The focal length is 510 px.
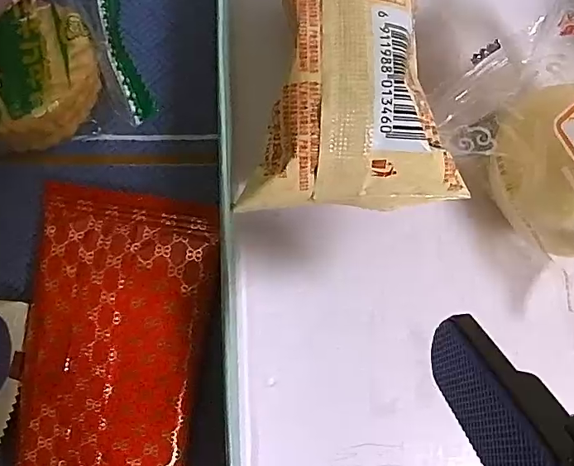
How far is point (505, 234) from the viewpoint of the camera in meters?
0.17

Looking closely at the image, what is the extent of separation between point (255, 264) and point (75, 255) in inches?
2.18

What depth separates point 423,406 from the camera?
0.525ft

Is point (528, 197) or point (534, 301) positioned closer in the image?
point (528, 197)

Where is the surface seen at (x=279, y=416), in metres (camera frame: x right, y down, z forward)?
(-0.001, 0.058, 0.154)

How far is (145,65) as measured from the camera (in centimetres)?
15.9

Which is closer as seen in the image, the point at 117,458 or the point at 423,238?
the point at 117,458

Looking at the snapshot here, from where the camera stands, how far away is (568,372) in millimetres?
168

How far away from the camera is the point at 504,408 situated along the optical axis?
3.21 inches

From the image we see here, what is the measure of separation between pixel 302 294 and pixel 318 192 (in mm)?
40

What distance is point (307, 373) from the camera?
0.511ft

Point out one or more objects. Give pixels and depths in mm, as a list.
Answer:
- red patterned packet [108,368]: 142 mm
- white tray [225,78]: 134 mm
- round pastry [566,168]: 126 mm
- yellow cake packet [339,72]: 123 mm

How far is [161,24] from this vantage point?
16.1 centimetres

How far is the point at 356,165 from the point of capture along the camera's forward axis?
0.13 m

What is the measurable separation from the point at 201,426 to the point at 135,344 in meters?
0.03

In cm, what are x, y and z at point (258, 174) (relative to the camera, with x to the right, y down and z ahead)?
(-0.8, -1.5, 13.4)

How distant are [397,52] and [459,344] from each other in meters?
0.07
